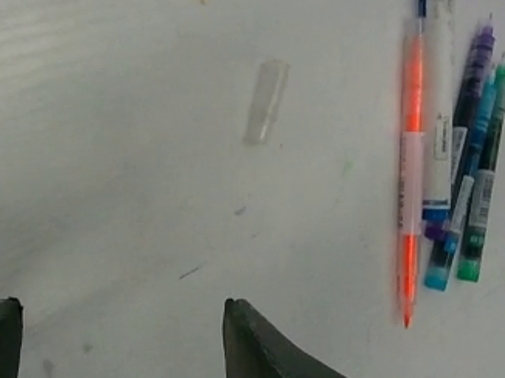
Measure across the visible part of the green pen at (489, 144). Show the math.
Actual size ≈ 12.3 cm
Edges: (467, 279), (504, 56)
Size in the image = √((504 - 467)² + (279 - 56)²) = 226 px
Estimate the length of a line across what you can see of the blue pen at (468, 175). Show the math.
Actual size ≈ 10.7 cm
Edges: (433, 287), (495, 92)
Size in the image = √((495 - 433)² + (287 - 92)²) = 205 px
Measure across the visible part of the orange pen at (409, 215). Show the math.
Actual size ≈ 14.3 cm
Edges: (406, 326), (415, 27)
Size in the image = √((415 - 406)² + (326 - 27)²) = 299 px
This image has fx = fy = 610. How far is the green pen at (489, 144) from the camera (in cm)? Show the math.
Distance = focal length · actual size / size in the image = 610 · 12.3 / 226 = 33.2 cm
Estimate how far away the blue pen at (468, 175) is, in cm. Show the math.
Distance = focal length · actual size / size in the image = 610 · 10.7 / 205 = 31.8 cm
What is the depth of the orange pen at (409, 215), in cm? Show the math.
Distance = focal length · actual size / size in the image = 610 · 14.3 / 299 = 29.2 cm
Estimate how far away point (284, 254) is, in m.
0.25
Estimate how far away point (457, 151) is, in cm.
29.8
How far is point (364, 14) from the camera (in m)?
0.27
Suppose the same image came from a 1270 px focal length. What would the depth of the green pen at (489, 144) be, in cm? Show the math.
Distance = focal length · actual size / size in the image = 1270 · 12.3 / 226 = 69.1 cm
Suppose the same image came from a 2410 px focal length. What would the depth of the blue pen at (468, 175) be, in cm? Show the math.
Distance = focal length · actual size / size in the image = 2410 · 10.7 / 205 = 125.8 cm
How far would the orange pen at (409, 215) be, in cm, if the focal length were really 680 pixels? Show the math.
Distance = focal length · actual size / size in the image = 680 · 14.3 / 299 = 32.5 cm
